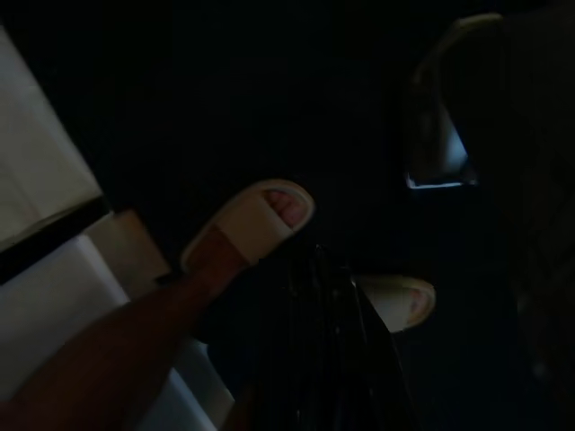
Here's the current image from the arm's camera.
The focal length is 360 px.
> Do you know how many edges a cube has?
Twelve edges
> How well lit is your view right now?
It's very dim, with much of the view lost in near-black shadow.
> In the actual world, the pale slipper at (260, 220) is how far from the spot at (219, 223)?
6.7 cm
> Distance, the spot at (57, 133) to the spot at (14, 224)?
16.2 cm
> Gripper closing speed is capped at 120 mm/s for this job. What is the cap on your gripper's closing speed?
It's capped at 120 mm/s.
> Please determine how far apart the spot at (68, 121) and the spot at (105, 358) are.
41.6 cm
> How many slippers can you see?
Two
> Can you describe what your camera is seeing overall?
I'm looking at a dark floor where someone is standing in pale, open-toed slippers. Pale, boxy shapes run along the left side, and a dark, shiny object sticks up from the bottom edge. On the right there is a shadowy shape with a small bluish-white glint near it.
